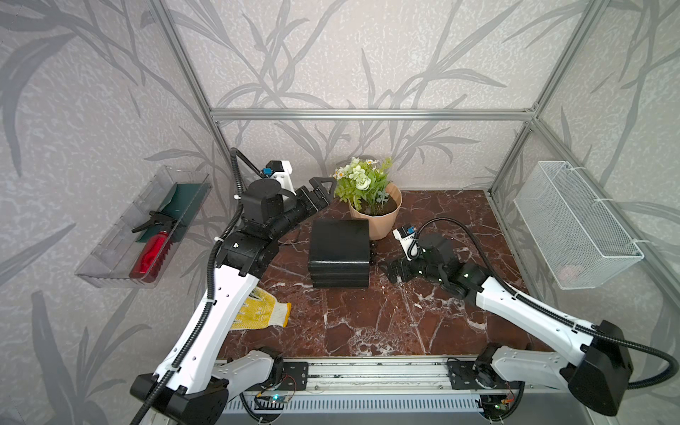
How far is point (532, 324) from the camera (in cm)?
46.9
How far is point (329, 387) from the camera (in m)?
0.741
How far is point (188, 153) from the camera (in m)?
0.877
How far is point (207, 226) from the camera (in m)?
0.987
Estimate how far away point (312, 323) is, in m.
0.854
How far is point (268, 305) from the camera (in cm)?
87.7
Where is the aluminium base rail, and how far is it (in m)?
(322, 390), 0.730 m
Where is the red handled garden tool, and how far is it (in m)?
(147, 266), 0.568 m
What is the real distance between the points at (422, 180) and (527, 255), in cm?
53.0
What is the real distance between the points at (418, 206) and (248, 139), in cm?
77.2
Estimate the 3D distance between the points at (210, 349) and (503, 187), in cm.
125.0
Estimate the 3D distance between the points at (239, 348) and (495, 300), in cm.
74.1
